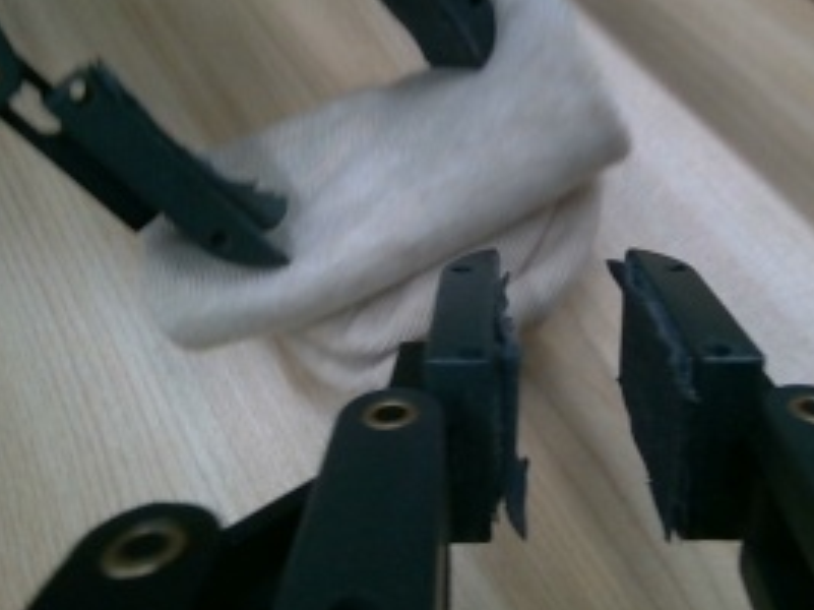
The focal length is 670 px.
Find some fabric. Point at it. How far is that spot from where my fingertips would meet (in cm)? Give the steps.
Where the fingertips would meet: pixel (557, 297), depth ≈ 11.2 cm
Fabric: pixel (440, 166), depth ≈ 9.9 cm
Forward = object depth - fingertip depth = 9.9 - 11.2 = -1.3 cm
Right of the fingertips ≈ -1.8 cm
Down from the fingertips ≈ -2.0 cm
Total distance = √(forward² + right² + down²) = √((-1.3)² + (-1.8)² + (-2.0)²) = 3.0 cm
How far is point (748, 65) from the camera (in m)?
0.155
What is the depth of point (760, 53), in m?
0.156
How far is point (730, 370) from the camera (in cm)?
6.8
